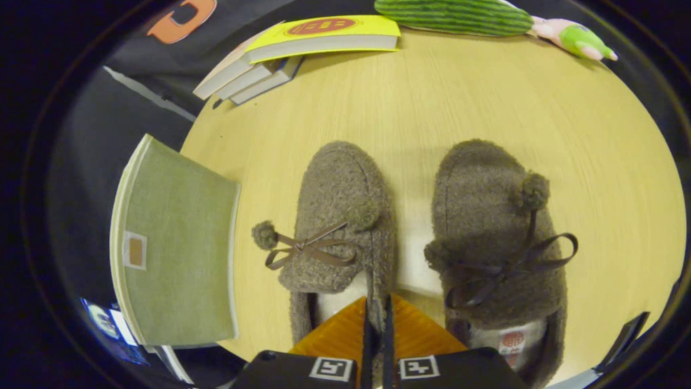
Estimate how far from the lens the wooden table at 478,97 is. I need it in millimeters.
202 mm from the camera.

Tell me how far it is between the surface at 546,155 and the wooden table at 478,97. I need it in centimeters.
Somewhere around 11.0 cm.

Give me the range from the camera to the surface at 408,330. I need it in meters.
Somewhere near 0.087 m.

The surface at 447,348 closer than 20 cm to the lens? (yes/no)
Yes.

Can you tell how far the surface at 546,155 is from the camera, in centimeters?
Roughly 14.7 cm.

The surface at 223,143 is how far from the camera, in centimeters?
42.5 cm, roughly.

